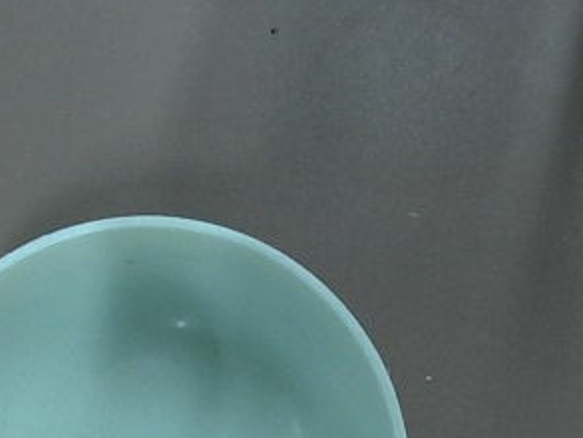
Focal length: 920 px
What depth does the camera see the point at (x=239, y=130) at (cm)? Roughly is fine. Return JSON. Answer: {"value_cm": 30}
Distance of the point at (x=420, y=405) from the lens (cm)? Roughly is fine. Return JSON. Answer: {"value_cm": 29}
What's the distance to the point at (x=315, y=168) from the camera position (cm)? Roughly is fine. Return JSON. Answer: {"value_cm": 30}
For this image, determine the depth of the point at (x=267, y=134). In cm, please. Roughly is fine. Return JSON. Answer: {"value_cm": 30}
I'd like the distance from the camera to the point at (x=197, y=168). In cm, please. Roughly is fine. Return JSON. Answer: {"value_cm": 30}
What distance is the point at (x=197, y=88) from the camera at (cm)? Roughly is fine. Return JSON. Answer: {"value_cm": 31}
Camera-to-point at (x=363, y=124) range (cm)? Roughly is fine. Return JSON. Answer: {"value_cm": 30}
